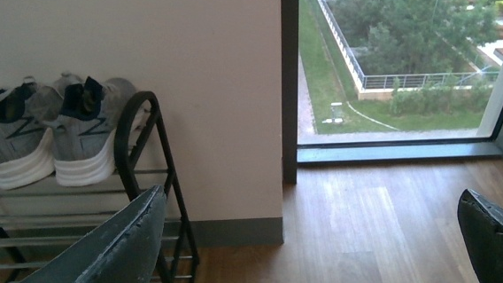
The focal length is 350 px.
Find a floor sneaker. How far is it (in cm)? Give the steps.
Pixel: (83, 127)
Edges: (70, 185), (98, 82)
Apparent span = √((98 − 70)² + (185 − 82)²) = 107 px
Actual span ≈ 15.7 cm
Distance = focal length × actual span / apparent span = 350 × 15.7 / 107 = 51.4 cm
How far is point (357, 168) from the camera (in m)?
1.243
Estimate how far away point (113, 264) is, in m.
0.073
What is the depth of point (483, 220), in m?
0.088
